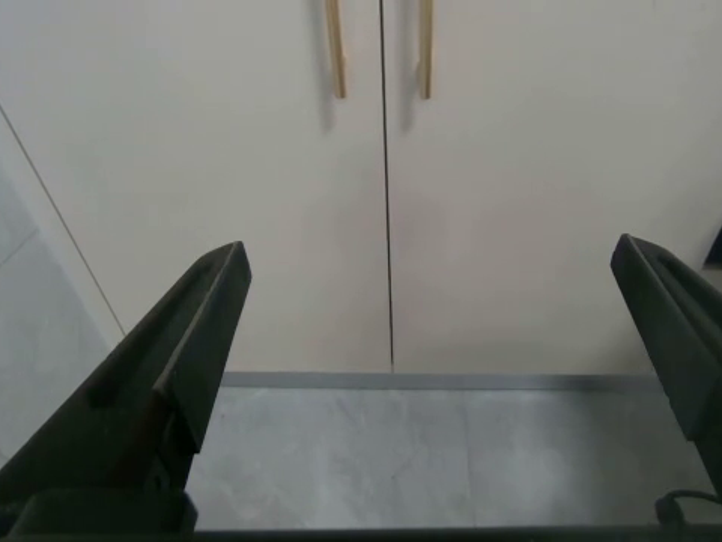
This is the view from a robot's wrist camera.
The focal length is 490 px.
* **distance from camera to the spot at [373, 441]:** 73.5 centimetres
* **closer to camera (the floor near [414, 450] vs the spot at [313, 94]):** the spot at [313, 94]
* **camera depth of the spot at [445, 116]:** 45.3 centimetres
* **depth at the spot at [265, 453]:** 73.2 centimetres
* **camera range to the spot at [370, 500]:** 67.5 centimetres
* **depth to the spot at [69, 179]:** 52.9 centimetres
